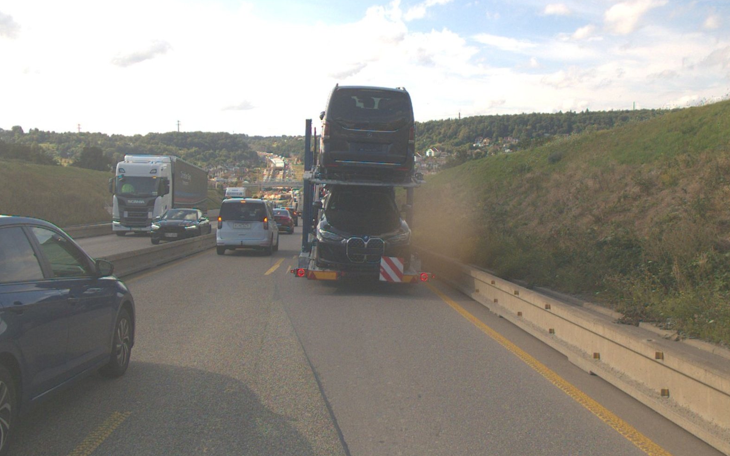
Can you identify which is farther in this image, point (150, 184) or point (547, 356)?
point (150, 184)

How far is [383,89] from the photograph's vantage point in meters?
14.1

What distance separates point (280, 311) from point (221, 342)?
2.82 m

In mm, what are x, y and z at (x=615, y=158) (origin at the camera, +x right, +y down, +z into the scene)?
(11503, -3057, 34629)

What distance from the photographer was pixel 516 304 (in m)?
10.8

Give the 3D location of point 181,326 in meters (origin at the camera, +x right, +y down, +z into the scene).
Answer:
(-2.44, 1.24, 9.97)

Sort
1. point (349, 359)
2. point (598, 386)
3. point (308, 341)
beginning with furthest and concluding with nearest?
point (308, 341) → point (349, 359) → point (598, 386)

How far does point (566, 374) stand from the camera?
727cm

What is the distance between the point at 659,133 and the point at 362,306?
25647 millimetres

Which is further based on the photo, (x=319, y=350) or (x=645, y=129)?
(x=645, y=129)

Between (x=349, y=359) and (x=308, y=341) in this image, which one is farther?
(x=308, y=341)

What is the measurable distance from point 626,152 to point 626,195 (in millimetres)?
11581

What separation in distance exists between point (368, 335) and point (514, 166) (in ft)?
149

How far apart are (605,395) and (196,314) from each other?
21.3 ft

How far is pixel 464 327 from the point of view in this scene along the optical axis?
33.6ft

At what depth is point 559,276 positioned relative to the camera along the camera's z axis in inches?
593

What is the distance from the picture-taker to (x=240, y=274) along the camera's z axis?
18.1m

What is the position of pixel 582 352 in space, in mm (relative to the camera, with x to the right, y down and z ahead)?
(2258, 1231, 7865)

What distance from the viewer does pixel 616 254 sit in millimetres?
15582

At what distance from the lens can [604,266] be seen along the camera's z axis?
14.4 m

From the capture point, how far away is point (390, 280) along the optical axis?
1348 cm

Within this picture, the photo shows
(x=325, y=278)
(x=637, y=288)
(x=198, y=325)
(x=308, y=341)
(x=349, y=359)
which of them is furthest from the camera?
(x=325, y=278)

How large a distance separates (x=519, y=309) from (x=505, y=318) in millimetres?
653
